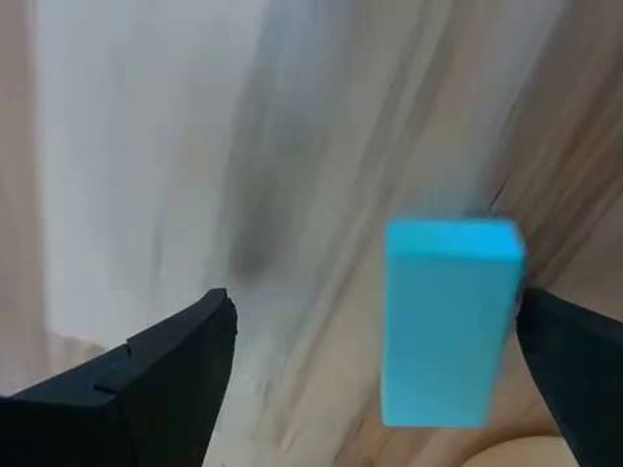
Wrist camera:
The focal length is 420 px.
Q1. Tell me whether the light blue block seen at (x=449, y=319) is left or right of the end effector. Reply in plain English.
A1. The lateral correction needed for the light blue block seen at (x=449, y=319) is to the right.

